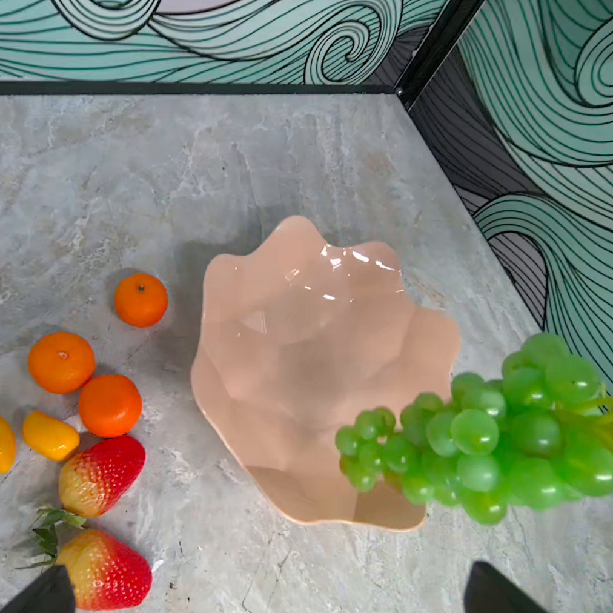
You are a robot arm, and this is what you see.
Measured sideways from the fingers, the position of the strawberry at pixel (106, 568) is 0.100 m left.
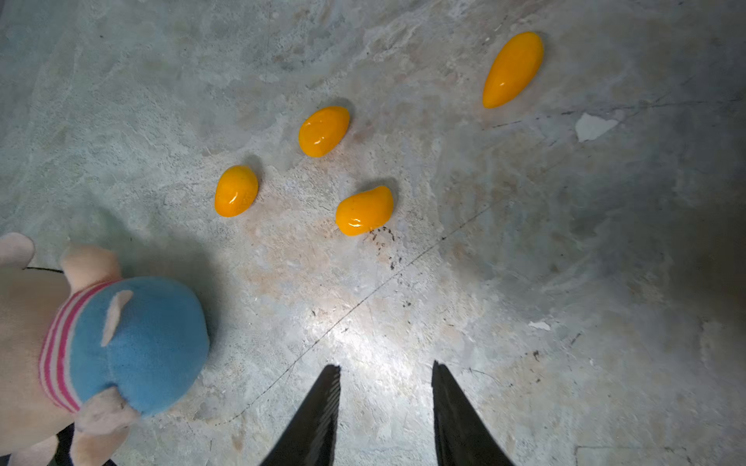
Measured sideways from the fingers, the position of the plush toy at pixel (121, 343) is 0.151 m left.
